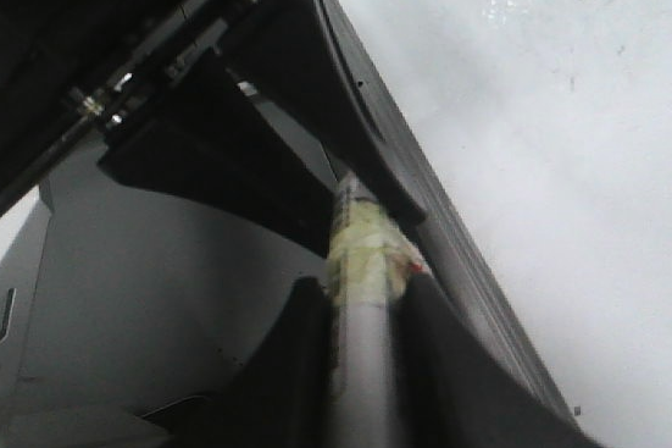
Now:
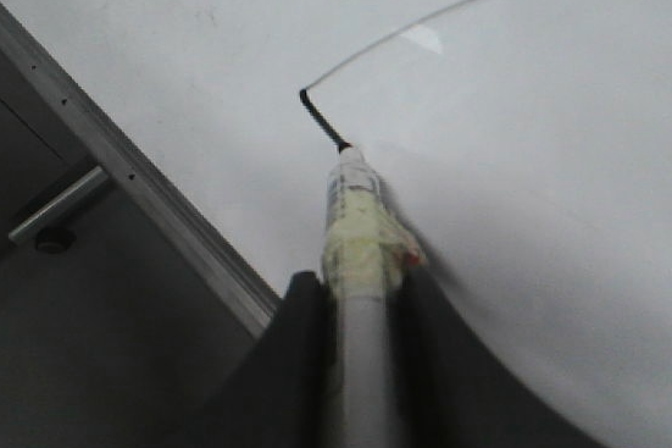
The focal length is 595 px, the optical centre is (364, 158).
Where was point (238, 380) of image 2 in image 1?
on the gripper
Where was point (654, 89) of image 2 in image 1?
out of view
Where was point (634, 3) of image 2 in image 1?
out of view
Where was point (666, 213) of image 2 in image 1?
out of view
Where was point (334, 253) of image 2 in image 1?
moved
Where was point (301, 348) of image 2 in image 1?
on the gripper
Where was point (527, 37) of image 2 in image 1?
out of view
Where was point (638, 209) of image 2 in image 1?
out of view
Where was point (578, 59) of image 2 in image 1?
out of view
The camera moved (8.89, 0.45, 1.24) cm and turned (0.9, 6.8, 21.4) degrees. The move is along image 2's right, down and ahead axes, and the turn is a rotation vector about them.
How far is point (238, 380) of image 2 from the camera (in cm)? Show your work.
In image 1: it moves with the camera, so can't triangulate
Depth by eye ≈ 7.9 cm
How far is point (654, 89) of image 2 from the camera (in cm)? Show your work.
In image 1: out of view, so can't triangulate
Depth by eye ≈ 13.7 cm
